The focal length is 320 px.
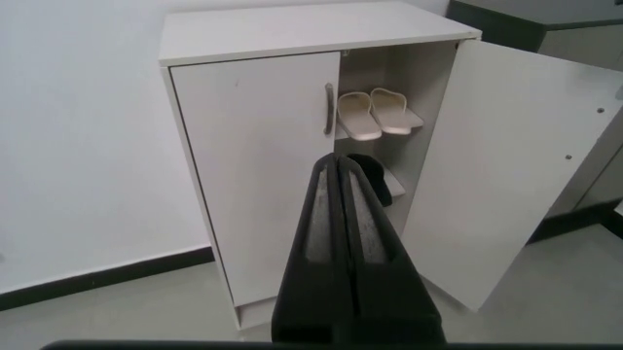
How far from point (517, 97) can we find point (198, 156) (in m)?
0.507

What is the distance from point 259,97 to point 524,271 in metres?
1.046

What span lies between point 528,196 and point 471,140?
0.448ft

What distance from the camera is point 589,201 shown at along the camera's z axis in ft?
3.770

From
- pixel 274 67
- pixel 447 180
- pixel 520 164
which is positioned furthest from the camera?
pixel 447 180

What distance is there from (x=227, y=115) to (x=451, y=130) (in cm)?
41.5

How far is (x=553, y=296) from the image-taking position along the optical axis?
0.987 metres

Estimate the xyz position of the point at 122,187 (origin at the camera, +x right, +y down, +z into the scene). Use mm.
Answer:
(-457, 20, 767)

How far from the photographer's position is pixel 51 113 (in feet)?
2.050

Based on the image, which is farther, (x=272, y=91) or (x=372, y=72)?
(x=372, y=72)

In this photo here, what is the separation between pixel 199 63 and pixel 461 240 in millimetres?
624

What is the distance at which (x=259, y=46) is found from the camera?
420 millimetres

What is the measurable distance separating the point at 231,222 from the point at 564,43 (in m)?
0.697

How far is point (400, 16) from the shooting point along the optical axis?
560mm

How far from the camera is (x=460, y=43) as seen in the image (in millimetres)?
523

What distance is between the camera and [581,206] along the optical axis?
1.174 meters

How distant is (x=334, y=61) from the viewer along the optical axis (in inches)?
17.93

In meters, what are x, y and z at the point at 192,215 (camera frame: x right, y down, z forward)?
(-0.330, 0.101, 0.884)

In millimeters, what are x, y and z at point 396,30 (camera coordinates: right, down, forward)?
(131, -228, 487)

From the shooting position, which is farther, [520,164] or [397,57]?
[397,57]

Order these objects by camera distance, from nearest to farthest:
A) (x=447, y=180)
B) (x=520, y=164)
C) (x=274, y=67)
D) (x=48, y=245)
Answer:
(x=274, y=67)
(x=520, y=164)
(x=447, y=180)
(x=48, y=245)

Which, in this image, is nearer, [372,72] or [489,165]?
[489,165]

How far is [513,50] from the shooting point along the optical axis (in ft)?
1.560
